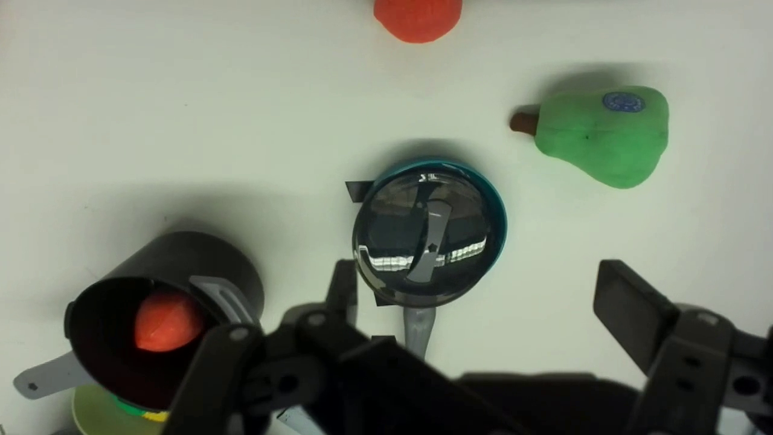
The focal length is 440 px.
### Starting above the grip bar, does the gripper need to move right in the image to reach the green pear?
yes

### Which direction, right or left as seen in the image, should the grip bar be nudged to get it farther from the green pear?
left

